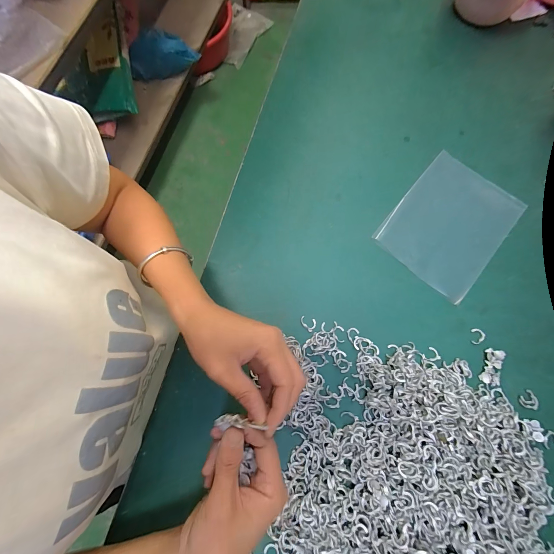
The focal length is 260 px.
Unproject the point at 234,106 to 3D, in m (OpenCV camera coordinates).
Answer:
(-0.209, -0.828, 1.277)

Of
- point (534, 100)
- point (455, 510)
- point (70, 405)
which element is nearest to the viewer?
point (70, 405)

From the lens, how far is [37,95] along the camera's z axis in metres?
0.20

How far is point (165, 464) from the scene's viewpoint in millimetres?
307

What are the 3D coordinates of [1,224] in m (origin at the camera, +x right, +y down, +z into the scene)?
(-0.161, -0.031, 0.153)

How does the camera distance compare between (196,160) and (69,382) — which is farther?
(196,160)

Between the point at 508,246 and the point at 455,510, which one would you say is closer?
the point at 455,510

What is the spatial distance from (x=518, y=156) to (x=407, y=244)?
9.37 inches

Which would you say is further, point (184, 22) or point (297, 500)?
point (184, 22)

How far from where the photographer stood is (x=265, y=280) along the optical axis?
36.2 cm

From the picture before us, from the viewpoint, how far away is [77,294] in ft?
0.57

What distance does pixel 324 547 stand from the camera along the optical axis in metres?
0.28

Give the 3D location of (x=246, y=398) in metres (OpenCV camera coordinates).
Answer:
(-0.024, 0.096, 0.207)

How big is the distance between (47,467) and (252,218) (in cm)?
32.3

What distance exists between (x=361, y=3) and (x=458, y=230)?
43.8 cm

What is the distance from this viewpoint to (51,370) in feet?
0.51

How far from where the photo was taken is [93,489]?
17.5 centimetres

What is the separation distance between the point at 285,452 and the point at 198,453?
102 mm

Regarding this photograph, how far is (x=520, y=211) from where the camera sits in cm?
39.2

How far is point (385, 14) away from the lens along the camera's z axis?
0.47 m

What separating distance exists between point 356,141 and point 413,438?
1.361ft

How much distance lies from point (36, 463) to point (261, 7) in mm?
1943

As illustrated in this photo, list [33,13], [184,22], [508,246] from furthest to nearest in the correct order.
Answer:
[184,22] → [33,13] → [508,246]
